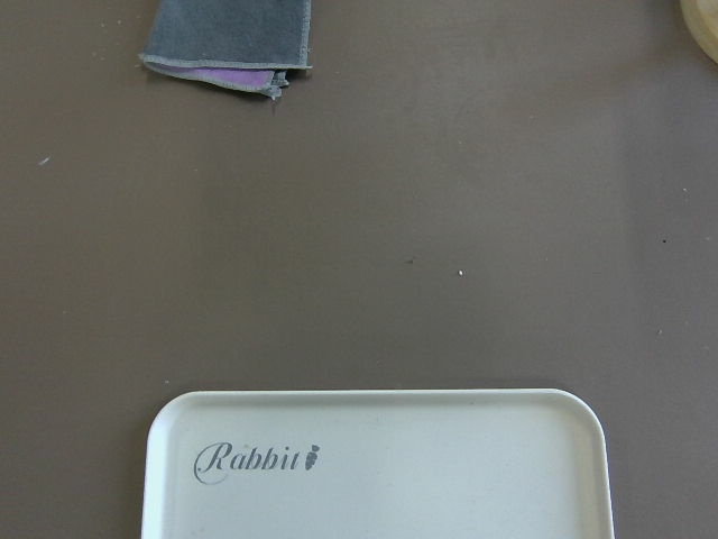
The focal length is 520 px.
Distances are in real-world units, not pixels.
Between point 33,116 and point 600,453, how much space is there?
1.655ft

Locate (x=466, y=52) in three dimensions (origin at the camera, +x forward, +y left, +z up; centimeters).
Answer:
(41.7, -8.6, 17.4)

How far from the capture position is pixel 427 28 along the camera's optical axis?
16.66 inches

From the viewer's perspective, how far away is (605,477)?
34.2 centimetres

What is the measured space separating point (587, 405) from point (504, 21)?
0.304 m

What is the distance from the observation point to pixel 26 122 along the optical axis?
1.395ft

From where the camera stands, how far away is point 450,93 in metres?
0.410

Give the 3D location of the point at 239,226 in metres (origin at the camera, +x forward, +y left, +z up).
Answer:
(0.397, 0.092, 0.032)

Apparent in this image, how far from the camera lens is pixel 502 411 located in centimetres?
35.8

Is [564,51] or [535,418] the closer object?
[535,418]

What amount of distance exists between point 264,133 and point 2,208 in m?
0.217

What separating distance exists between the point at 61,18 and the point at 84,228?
0.635 ft

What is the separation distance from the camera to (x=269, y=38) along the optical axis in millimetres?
422

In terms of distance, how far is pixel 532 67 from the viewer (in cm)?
41.1

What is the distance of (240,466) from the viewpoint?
1.180ft

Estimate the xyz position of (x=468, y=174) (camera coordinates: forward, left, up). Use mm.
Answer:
(396, -84, 71)

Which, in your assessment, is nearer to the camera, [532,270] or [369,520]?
[369,520]

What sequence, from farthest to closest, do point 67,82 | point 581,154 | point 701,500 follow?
point 67,82
point 581,154
point 701,500

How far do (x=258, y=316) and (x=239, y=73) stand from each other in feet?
0.643

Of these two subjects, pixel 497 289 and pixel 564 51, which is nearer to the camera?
pixel 497 289

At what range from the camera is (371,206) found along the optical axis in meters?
0.395

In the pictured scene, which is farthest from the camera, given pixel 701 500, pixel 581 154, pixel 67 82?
pixel 67 82

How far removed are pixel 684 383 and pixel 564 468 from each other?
0.103 m
